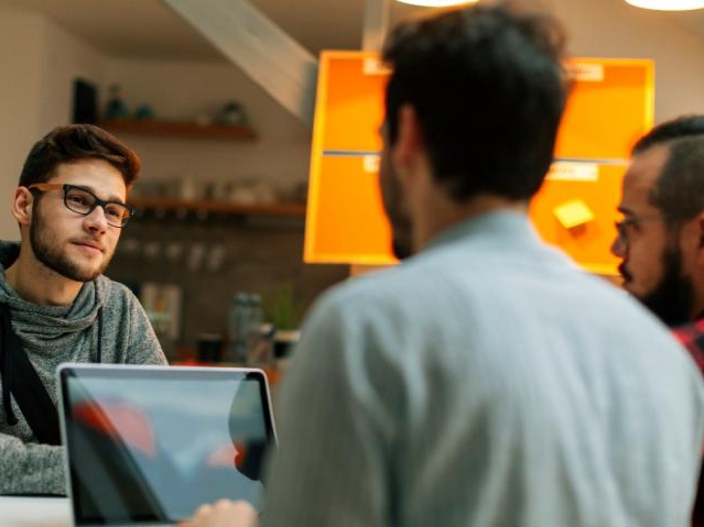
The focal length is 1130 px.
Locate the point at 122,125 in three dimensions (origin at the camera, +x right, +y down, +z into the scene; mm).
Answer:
(-1429, -859, 7000)

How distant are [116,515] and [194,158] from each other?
595 centimetres

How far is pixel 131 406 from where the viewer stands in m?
1.48

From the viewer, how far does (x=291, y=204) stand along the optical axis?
6881 millimetres

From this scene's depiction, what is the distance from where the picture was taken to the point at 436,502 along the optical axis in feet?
2.61

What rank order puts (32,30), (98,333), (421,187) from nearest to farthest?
(421,187), (98,333), (32,30)

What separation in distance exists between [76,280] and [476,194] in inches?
53.0

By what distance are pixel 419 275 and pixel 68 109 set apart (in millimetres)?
6167

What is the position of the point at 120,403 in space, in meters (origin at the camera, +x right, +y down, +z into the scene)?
(-0.30, 0.18, 1.47)

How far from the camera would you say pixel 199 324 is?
7139 millimetres

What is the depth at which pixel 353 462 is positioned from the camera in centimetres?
78

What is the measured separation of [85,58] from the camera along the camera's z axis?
22.6 ft

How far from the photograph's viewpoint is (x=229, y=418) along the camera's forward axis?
156 cm

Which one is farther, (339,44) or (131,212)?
(339,44)

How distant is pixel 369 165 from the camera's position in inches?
157

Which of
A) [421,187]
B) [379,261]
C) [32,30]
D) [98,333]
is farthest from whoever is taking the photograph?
[32,30]

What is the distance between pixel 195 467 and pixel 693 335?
0.67 metres

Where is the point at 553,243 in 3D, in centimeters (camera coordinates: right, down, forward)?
(69, -7, 393)

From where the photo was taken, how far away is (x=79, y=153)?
2.13 meters

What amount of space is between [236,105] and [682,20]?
346cm

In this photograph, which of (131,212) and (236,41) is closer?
(131,212)

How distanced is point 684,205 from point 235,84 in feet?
19.0
